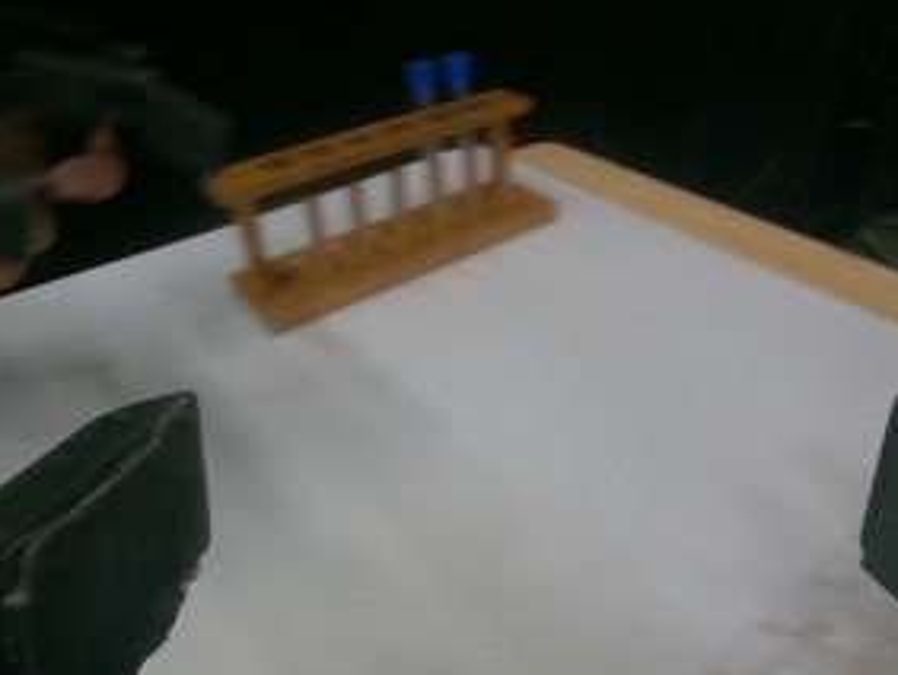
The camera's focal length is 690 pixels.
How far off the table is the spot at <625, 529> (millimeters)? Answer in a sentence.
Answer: Relative to the table, the height of the spot at <625, 529> is 0 mm.
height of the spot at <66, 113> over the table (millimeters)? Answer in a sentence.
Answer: Relative to the table, the height of the spot at <66, 113> is 166 mm.
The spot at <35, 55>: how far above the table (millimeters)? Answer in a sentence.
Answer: Relative to the table, the height of the spot at <35, 55> is 185 mm.
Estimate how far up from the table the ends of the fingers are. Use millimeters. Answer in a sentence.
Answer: The fingertips are 167 mm off the table.
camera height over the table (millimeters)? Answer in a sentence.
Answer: The camera is 245 mm above the table.
